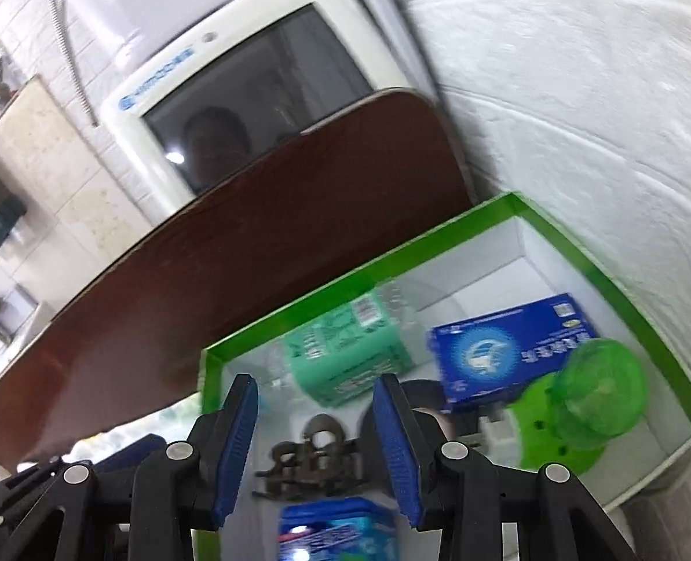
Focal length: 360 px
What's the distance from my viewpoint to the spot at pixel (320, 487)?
The camera is 18.2 centimeters from the spot at pixel (320, 487).
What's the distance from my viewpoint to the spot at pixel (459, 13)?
The camera is 15.7 centimeters from the spot at pixel (459, 13).
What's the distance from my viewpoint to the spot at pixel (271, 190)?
The camera is 22.3 centimeters from the spot at pixel (271, 190).
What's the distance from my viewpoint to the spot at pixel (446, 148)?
The camera is 23.1 centimeters from the spot at pixel (446, 148).
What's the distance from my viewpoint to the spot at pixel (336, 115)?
The camera is 20.6 centimeters from the spot at pixel (336, 115).
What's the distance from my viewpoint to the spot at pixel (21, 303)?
The camera is 69.0 centimeters from the spot at pixel (21, 303).
